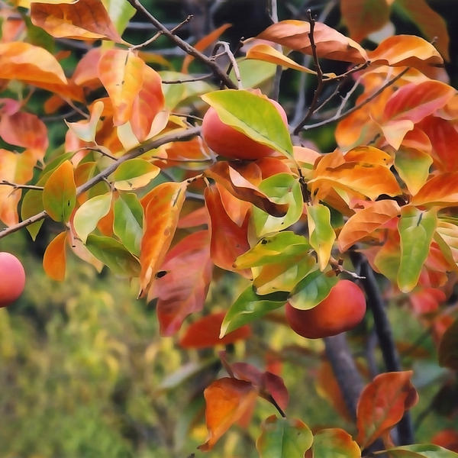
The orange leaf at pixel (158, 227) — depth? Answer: 0.982 m or so.
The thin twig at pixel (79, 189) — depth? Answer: 1.004 m or so.
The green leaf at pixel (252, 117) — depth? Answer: 0.935 m or so.
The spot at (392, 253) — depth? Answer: 1.012 m or so.
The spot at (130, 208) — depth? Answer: 1.004 m or so.
